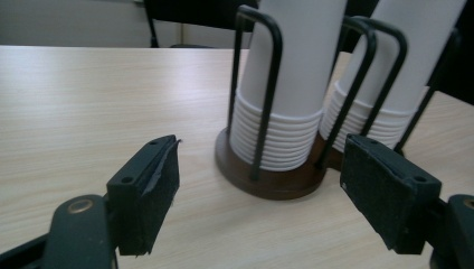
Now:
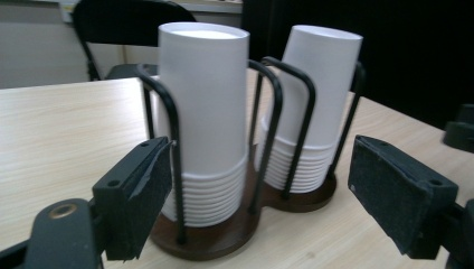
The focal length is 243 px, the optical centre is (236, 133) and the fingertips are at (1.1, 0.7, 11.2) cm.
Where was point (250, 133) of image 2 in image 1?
[325, 93]
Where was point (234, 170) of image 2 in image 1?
[312, 118]
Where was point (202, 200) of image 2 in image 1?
[280, 142]
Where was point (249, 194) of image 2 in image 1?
[315, 153]
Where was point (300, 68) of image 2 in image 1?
[393, 24]
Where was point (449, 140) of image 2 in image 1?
out of view
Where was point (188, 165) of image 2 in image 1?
[274, 105]
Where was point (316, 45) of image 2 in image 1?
[415, 1]
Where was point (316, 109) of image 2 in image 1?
[402, 70]
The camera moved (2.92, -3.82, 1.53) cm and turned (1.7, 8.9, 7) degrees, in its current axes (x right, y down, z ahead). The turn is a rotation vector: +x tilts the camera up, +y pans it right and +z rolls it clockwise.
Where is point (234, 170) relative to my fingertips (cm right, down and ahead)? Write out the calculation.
Match in image 1: (312, 118)
Lens distortion: small
Without the rotation = (312, 118) rotated by (-1.7, -8.9, -7) degrees = (270, 119)
Shift in y = 119 - 170 = -51 px
Pixels from centre = 119 - 133 = -14 px
Depth = (focal length · move down - pixels from centre · move ahead) / shift = (243 · (-3.82) - (-14) · 1.53) / (-51) = (-928.26 - (-21.42)) / (-51) = -906.84 / (-51) = 17.8 cm
Right of the camera = (x - centre x) · depth / focal length = (234 - 236) · 17.8 / 243 = -0.1 cm
Down from the camera = (y - centre y) · depth / focal length = (170 - 133) · 17.8 / 243 = 2.7 cm
Offset = (right, down, depth) - fingertips = (-0.1, 2.7, 17.8) - (1.1, 0.7, 11.2) = (-1.2, 2.0, 6.6) cm
If I closed now, would that point be between the fingertips? no
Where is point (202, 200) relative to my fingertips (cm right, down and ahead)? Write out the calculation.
Match in image 1: (280, 142)
Lens distortion: small
Without the rotation = (280, 142) rotated by (-1.7, -8.9, -7) degrees = (243, 146)
Shift in y = 146 - 200 = -54 px
Pixels from centre = 146 - 133 = 13 px
Depth = (focal length · move down - pixels from centre · move ahead) / shift = (243 · (-3.82) - 13 · 1.53) / (-54) = (-928.26 - 19.89) / (-54) = -948.15 / (-54) = 17.6 cm
Right of the camera = (x - centre x) · depth / focal length = (202 - 236) · 17.6 / 243 = -2.5 cm
Down from the camera = (y - centre y) · depth / focal length = (200 - 133) · 17.6 / 243 = 4.9 cm
Offset = (right, down, depth) - fingertips = (-2.5, 4.9, 17.6) - (1.1, 0.7, 11.2) = (-3.6, 4.2, 6.4) cm
If I closed now, would that point be between the fingertips? no
